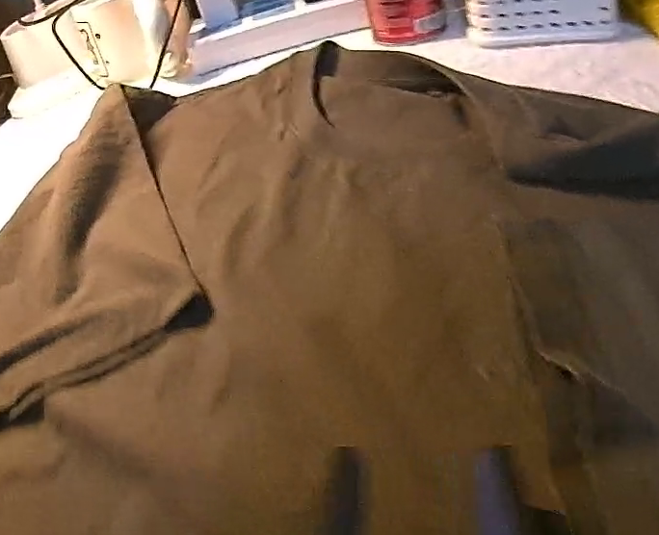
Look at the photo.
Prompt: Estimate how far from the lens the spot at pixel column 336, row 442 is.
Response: About 170 mm.

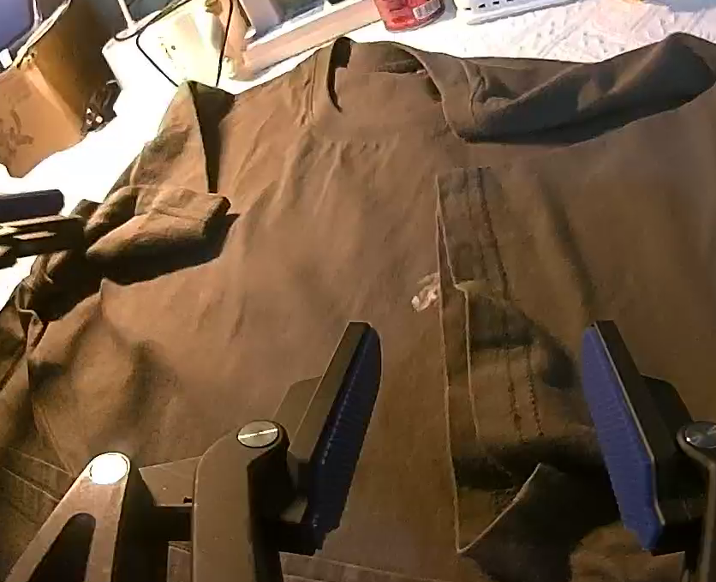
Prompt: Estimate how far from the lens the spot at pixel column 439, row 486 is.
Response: About 153 mm.

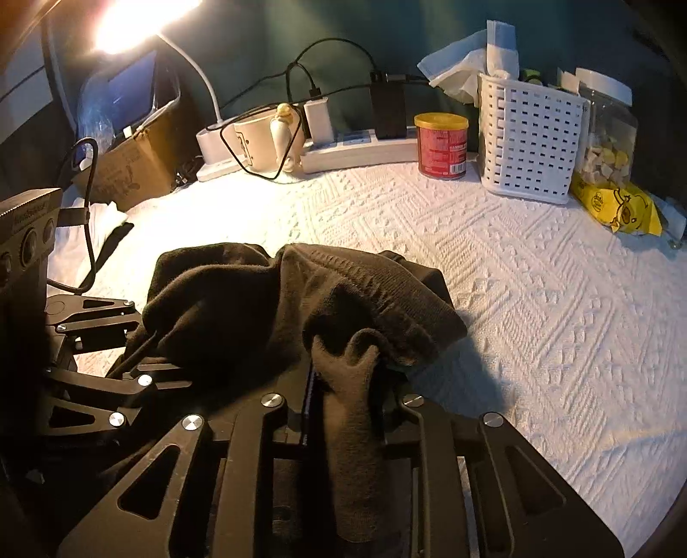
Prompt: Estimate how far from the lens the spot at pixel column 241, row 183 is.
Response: About 320 mm.

